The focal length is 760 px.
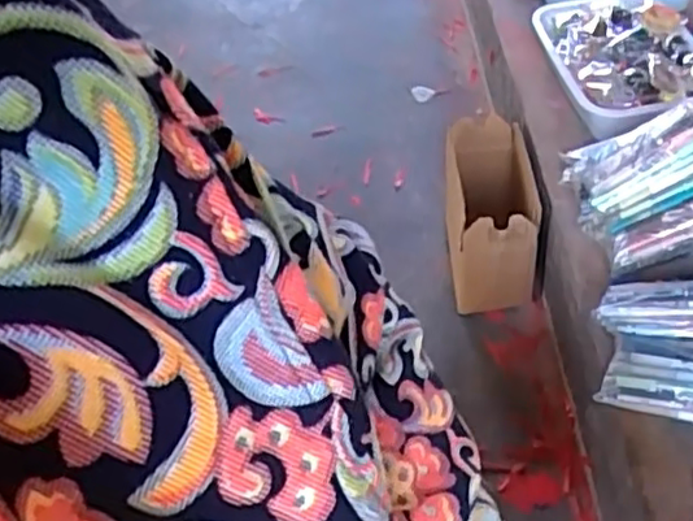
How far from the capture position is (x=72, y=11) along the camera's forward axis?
0.19 metres

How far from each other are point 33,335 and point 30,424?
0.02m

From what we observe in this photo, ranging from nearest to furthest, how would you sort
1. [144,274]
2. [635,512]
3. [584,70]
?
[144,274] < [635,512] < [584,70]

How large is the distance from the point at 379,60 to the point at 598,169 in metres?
0.83

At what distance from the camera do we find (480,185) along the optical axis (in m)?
1.15

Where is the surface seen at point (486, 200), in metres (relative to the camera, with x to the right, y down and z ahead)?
(0.211, -0.090, 1.127)

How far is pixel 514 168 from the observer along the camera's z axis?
42.38 inches

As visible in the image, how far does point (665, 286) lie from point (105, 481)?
69.3 centimetres

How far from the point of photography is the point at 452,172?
3.463 feet

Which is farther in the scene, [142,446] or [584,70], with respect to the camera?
[584,70]

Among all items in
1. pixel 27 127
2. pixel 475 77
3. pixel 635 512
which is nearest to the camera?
pixel 27 127

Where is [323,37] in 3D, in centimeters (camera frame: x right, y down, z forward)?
(-4.8, -50.6, 171.7)

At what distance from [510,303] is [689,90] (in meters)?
0.39

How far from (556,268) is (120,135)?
80.4 centimetres

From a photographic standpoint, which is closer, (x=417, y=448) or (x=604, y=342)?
(x=417, y=448)

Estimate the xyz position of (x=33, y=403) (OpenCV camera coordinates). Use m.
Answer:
(-0.067, 0.031, 0.184)

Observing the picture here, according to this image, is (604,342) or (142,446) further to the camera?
(604,342)

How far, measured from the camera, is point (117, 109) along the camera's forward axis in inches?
7.53

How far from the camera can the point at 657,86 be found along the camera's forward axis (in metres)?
0.95

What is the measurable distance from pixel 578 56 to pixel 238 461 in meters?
0.96

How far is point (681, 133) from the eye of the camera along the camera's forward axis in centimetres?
80.2

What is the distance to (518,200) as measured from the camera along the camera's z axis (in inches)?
40.86

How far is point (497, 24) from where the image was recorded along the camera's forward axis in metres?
1.34
